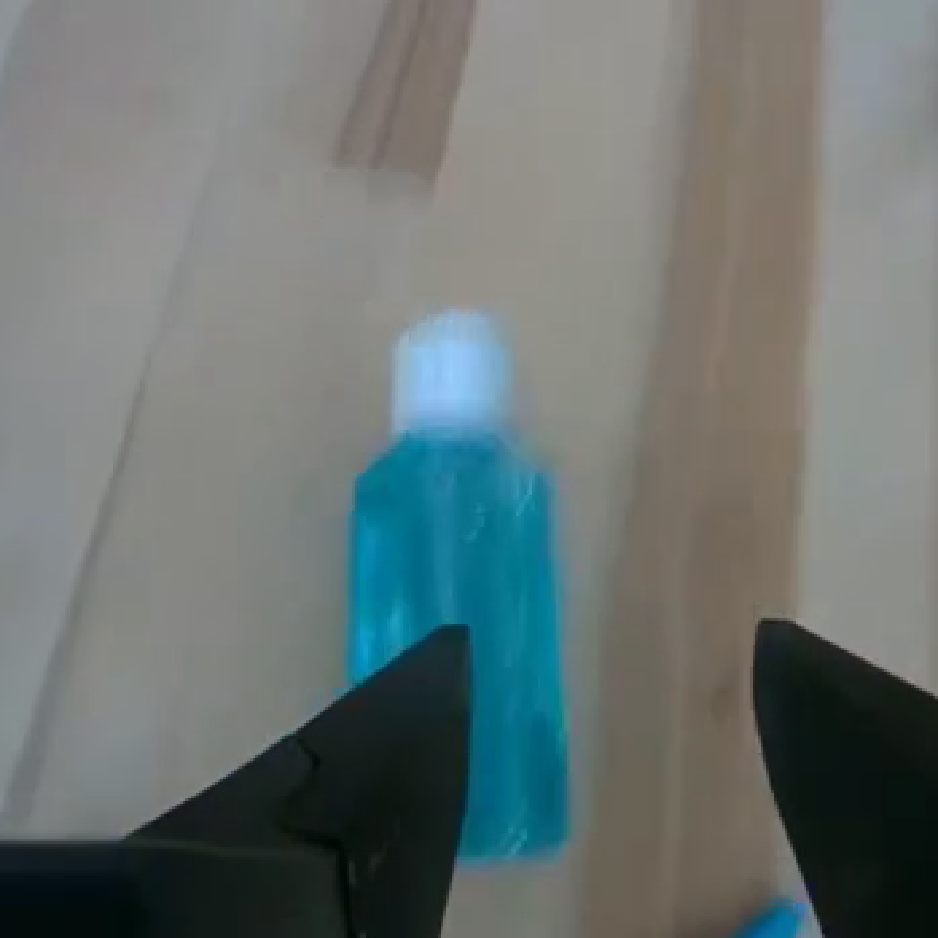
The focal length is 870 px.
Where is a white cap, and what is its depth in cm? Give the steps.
Position in the image: (450, 353)
Edge pixels: (396, 372), (509, 372)
Size in pixels = 509 - 396 = 113 px
True size: about 2.2 cm
Depth = focal length * true size / size in pixels = 870 * 2.2 / 113 = 16.9 cm
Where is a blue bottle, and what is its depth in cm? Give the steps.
Position in the image: (450, 498)
Edge pixels: (349, 593), (556, 581)
Size in pixels = sqrt((556 - 349)^2 + (593 - 581)^2) = 207 px
True size: about 3.7 cm
Depth = focal length * true size / size in pixels = 870 * 3.7 / 207 = 15.6 cm
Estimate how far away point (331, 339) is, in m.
0.17
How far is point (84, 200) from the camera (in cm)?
16.8
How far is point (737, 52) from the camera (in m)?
0.22
